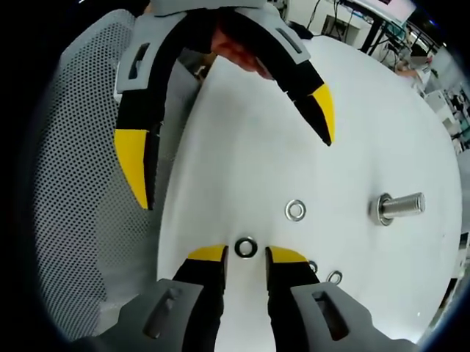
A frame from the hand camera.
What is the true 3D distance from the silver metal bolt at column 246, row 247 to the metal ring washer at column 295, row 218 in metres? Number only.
0.050

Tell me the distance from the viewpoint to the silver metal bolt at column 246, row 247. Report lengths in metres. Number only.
0.125

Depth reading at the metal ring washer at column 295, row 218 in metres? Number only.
0.129

